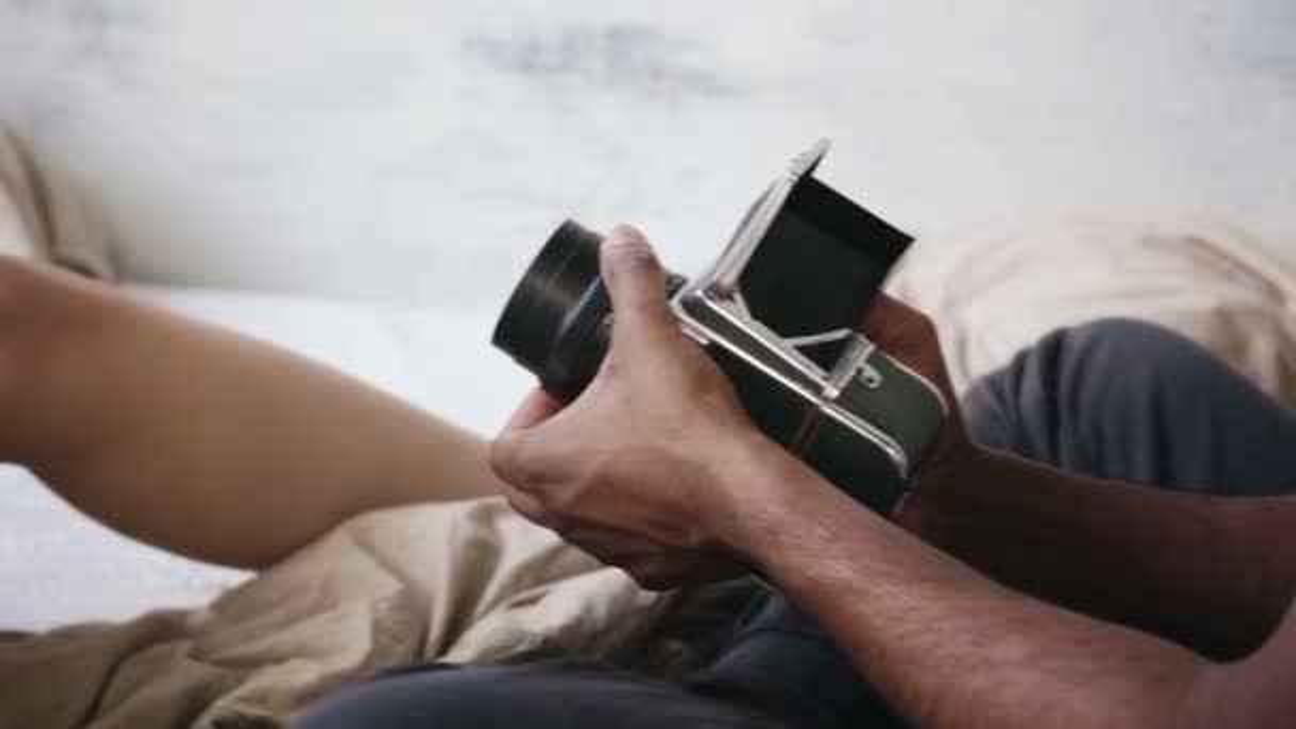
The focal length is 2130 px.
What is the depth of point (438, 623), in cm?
108.3
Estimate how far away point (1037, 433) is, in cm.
116.2
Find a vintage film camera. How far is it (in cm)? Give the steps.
Position in the image: (762, 333)
Edges: (527, 269), (936, 389)
Size in pixels = √((936 − 527)² + (389 − 269)²) = 426 px
Real size ≈ 17.6 cm
Distance = focal length × real size ÷ size in pixels = 2130 × 17.6 ÷ 426 = 88.0 cm
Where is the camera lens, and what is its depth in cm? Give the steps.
Position in the image: (561, 314)
Edges: (544, 389), (582, 227)
Size in pixels = √((582 − 544)² + (389 − 227)²) = 166 px
Real size ≈ 7.0 cm
Distance = focal length × real size ÷ size in pixels = 2130 × 7.0 ÷ 166 = 89.8 cm
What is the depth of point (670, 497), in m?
0.870
